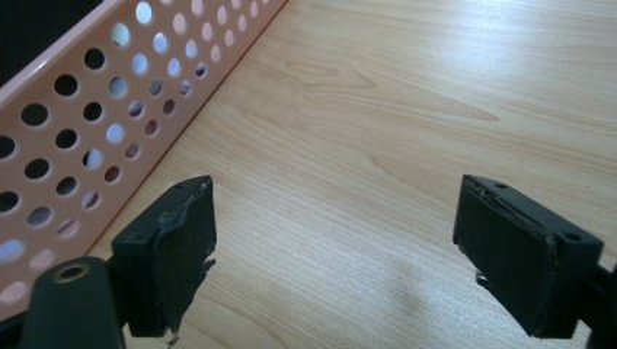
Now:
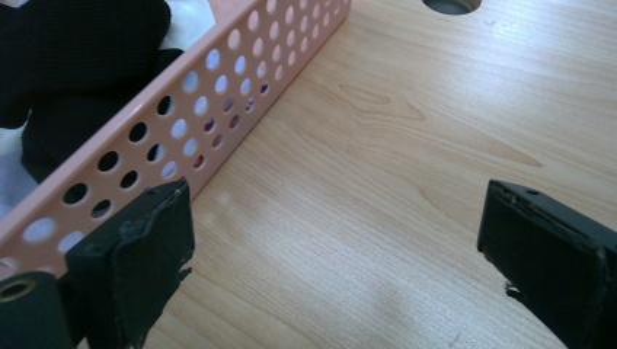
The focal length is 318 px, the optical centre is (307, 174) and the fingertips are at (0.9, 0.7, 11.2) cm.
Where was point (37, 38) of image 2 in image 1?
out of view
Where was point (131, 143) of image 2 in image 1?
[29, 127]
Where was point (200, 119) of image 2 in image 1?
[120, 103]
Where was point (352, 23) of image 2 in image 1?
[298, 1]
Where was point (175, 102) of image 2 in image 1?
[79, 82]
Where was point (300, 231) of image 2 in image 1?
[246, 213]
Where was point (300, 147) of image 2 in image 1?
[245, 128]
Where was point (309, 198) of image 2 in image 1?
[255, 178]
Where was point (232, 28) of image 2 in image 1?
[137, 1]
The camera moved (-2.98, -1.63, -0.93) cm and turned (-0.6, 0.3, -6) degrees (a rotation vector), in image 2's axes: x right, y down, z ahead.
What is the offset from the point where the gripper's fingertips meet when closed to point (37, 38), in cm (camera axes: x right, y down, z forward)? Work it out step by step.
Match in image 1: out of view, so can't triangulate
Depth by eye ≈ 17.1 cm
Right of the camera ≈ -14.7 cm
Down from the camera ≈ -7.4 cm
Offset = (right, down, depth) - fingertips = (-14.7, -7.4, 17.1) - (0.9, 0.7, 11.2) = (-15.6, -8.1, 5.9) cm
If I closed now, would that point be between the fingertips? no
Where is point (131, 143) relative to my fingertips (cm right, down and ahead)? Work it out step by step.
Match in image 1: (29, 127)
Lens distortion: small
With the camera's turn undone = (29, 127) rotated by (0.6, -0.3, 6) degrees = (32, 94)
Disparity in x = 32 - 131 = -99 px
Pixels from centre = 32 - 307 = -275 px
Depth = (focal length · move right - pixels from centre · move ahead) / disparity = (318 · (-2.98) - (-275) · (-0.93)) / (-99) = (-947.64 - 255.75) / (-99) = -1203.39 / (-99) = 12.2 cm
Right of the camera = (x - centre x) · depth / focal length = (131 - 307) · 12.2 / 318 = -6.8 cm
Down from the camera = (y - centre y) · depth / focal length = (143 - 174) · 12.2 / 318 = -1.2 cm
Offset = (right, down, depth) - fingertips = (-6.8, -1.2, 12.2) - (0.9, 0.7, 11.2) = (-7.7, -1.9, 1.0) cm
If I closed now, would that point be between the fingertips? no
